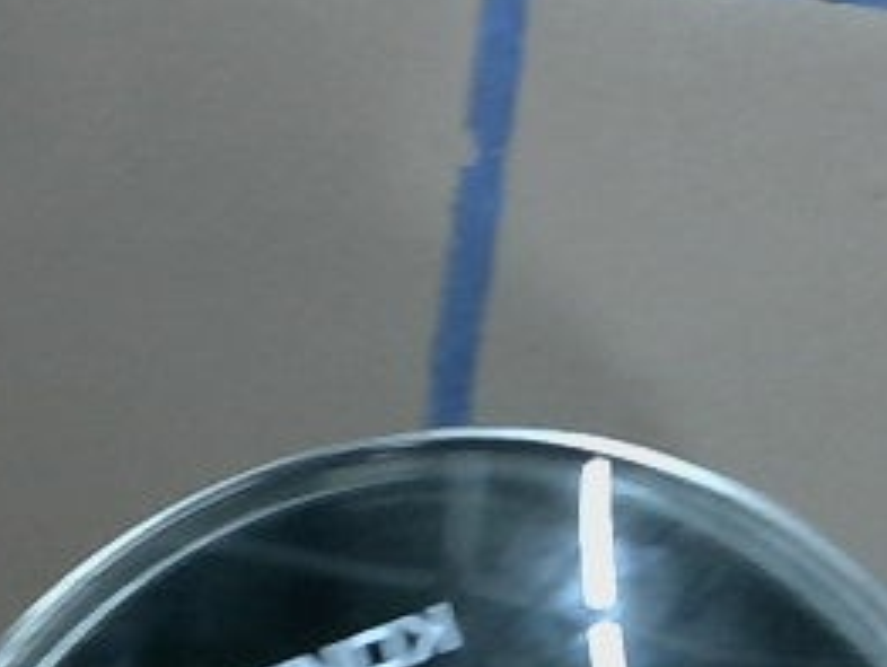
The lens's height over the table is 31 cm.
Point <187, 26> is 0 cm above the table.
